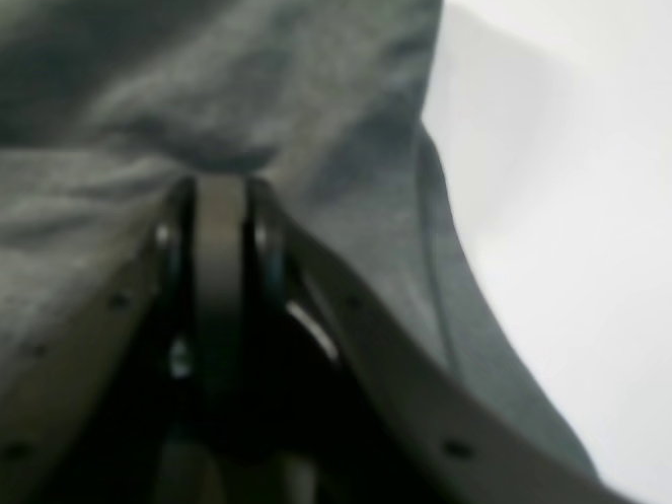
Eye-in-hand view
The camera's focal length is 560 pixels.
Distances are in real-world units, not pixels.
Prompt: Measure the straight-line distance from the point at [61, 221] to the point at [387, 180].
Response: 81 mm

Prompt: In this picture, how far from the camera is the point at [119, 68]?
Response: 138 mm

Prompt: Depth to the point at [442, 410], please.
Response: 66 mm

